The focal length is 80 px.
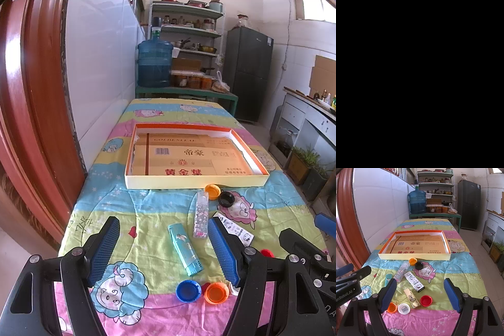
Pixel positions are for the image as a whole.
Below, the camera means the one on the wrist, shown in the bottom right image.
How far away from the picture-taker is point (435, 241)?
1.330 ft

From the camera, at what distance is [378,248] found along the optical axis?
40.8 cm

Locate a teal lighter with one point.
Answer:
[387,280]

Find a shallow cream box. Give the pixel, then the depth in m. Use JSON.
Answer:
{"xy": [414, 256], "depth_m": 0.302}

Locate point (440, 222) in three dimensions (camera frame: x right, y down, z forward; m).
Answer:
(0.198, -0.286, 0.713)

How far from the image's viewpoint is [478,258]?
1.008 meters

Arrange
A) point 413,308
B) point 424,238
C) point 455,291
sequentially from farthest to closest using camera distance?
point 424,238 → point 413,308 → point 455,291

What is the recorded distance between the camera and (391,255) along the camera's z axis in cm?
30.7

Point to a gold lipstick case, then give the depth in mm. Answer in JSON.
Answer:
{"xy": [412, 297], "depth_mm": 175}

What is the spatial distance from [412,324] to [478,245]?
1.727m

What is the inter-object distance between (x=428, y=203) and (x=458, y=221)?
4.950 feet

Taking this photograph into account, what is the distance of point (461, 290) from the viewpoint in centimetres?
19.1

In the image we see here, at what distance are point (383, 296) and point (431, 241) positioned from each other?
0.364 m

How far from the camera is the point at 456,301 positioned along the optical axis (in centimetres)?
6.4

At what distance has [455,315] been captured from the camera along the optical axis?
0.442 feet

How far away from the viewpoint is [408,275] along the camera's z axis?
0.796ft

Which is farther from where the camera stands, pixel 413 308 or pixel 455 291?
pixel 413 308

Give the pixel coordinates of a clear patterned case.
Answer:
[401,272]

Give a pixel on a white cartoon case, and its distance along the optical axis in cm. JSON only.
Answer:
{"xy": [414, 281], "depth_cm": 22.3}

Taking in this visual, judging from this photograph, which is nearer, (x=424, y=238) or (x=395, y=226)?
(x=424, y=238)

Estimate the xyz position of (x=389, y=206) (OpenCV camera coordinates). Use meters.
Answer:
(-0.247, -0.374, 0.537)

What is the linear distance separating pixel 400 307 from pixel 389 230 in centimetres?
55.4
